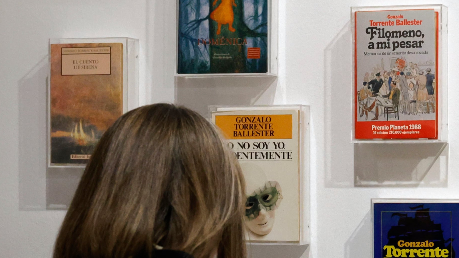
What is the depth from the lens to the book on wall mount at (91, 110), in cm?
253.3
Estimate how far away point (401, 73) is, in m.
2.352
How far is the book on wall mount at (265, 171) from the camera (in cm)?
242.2
